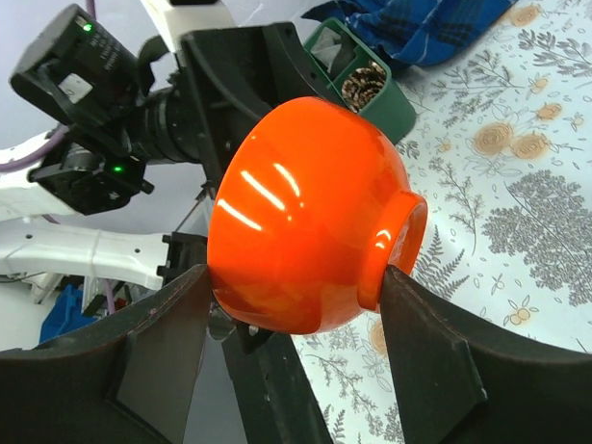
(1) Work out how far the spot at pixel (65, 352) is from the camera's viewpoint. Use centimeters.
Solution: 6.6 centimeters.
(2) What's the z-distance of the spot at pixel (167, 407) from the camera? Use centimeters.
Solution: 9.7 centimeters.
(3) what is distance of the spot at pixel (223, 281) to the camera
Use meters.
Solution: 0.141 meters.
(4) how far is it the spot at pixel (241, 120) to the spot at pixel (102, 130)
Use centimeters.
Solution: 12.2 centimeters.
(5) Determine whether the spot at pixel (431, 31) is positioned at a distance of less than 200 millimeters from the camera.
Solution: No.
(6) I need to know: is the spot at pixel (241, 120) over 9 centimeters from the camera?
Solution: Yes.
